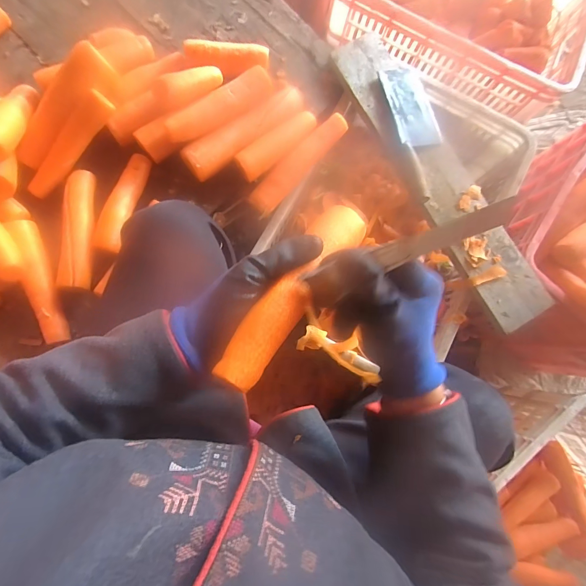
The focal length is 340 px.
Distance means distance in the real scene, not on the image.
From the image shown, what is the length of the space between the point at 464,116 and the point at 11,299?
812 millimetres

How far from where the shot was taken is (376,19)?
649 mm

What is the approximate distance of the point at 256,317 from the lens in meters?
0.27

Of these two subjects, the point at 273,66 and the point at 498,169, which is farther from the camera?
the point at 498,169

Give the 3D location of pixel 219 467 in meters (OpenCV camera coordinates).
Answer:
(-0.051, 0.120, 0.230)

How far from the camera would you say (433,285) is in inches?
10.85

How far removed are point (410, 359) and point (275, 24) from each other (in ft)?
2.08

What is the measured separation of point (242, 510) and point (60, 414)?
155 millimetres

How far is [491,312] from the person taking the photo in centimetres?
53.2

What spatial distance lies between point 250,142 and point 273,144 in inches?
1.42

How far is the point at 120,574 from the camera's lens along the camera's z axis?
15.2 centimetres

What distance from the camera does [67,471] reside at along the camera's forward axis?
18.8 cm

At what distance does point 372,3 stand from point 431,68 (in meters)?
0.18

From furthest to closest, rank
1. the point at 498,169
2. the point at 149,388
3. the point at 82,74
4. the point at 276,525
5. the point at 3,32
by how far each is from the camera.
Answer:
the point at 498,169 > the point at 3,32 > the point at 82,74 > the point at 149,388 > the point at 276,525

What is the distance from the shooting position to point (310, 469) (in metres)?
0.35

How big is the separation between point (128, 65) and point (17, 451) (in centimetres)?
56.1

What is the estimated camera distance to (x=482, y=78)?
0.67m

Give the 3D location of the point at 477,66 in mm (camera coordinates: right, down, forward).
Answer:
(356, -438, 648)

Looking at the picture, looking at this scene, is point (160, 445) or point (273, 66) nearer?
point (160, 445)

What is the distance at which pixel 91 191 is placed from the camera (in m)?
0.49

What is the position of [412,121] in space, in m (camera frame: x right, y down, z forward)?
(0.202, -0.289, 0.567)

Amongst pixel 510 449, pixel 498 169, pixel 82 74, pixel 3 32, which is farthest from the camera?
pixel 498 169

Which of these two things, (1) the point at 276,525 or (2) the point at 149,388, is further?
(2) the point at 149,388
